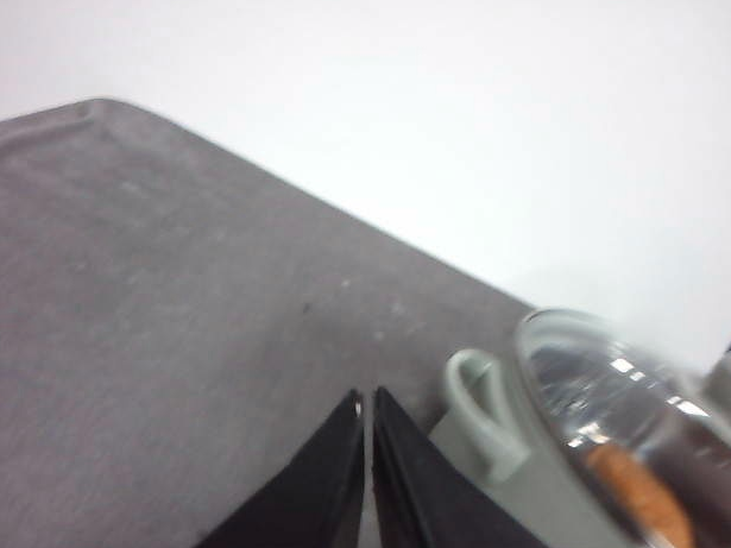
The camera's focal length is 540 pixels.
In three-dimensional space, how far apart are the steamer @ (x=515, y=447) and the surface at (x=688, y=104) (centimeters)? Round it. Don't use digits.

Sixty-three centimetres.

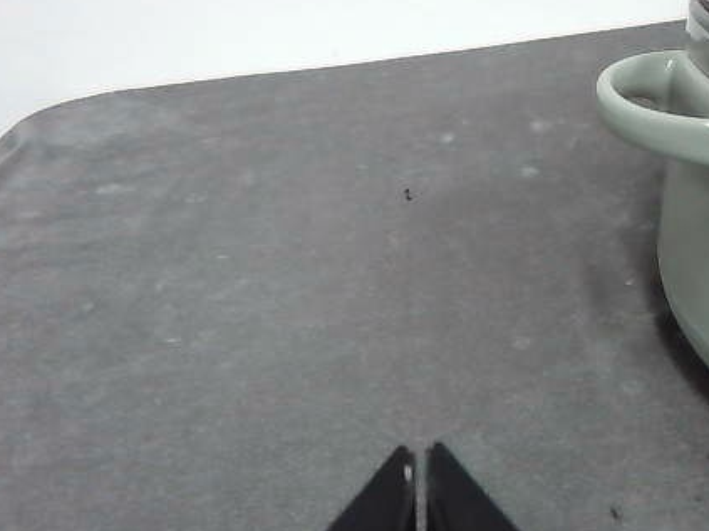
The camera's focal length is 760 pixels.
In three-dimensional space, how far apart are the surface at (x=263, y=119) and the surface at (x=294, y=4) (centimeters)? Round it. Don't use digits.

Thirteen centimetres.

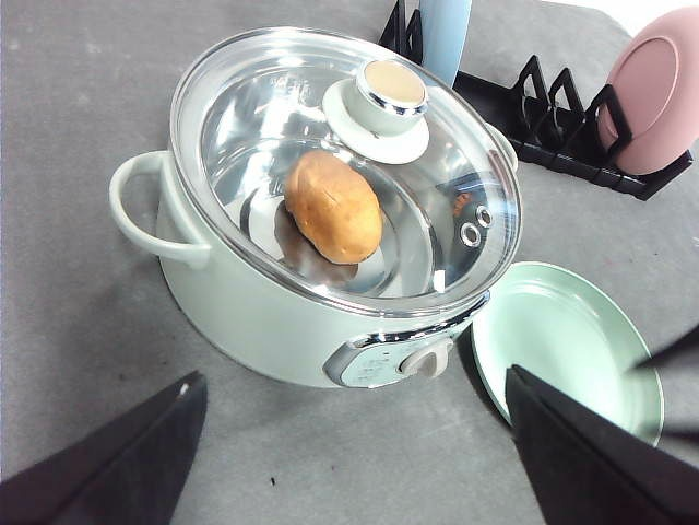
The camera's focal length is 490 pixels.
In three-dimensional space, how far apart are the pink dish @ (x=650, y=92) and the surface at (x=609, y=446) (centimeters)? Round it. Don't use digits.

Sixty-four centimetres.

